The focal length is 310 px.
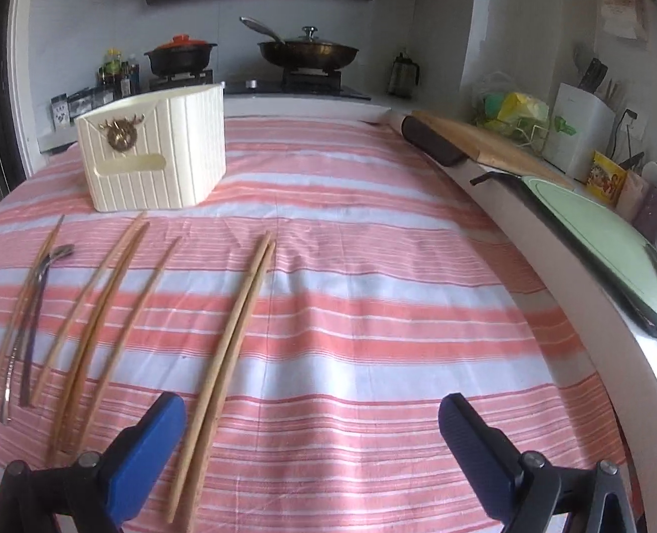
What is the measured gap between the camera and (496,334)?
207mm

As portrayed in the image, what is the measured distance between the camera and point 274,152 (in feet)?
1.493

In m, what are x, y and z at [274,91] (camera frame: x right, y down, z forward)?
(-0.137, -0.483, 0.733)

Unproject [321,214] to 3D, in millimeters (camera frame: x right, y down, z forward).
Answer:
(-7, -53, 312)

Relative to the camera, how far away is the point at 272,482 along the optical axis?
0.115 metres

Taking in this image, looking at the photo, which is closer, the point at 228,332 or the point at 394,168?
the point at 228,332

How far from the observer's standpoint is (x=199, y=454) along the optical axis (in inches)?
4.73

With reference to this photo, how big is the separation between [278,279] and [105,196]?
246mm

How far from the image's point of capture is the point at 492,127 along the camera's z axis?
67.9 cm

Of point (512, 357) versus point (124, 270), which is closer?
point (512, 357)

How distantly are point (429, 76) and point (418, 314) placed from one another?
104.7 centimetres

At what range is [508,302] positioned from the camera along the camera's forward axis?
23.8 centimetres

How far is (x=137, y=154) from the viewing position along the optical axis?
257mm

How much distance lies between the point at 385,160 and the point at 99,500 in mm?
522

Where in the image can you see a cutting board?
(616, 238)

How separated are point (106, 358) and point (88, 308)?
0.058 m

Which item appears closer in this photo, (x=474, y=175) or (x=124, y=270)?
(x=124, y=270)

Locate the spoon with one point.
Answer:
(37,307)

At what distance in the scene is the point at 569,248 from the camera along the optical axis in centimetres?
21.9

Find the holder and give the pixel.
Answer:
[157,152]
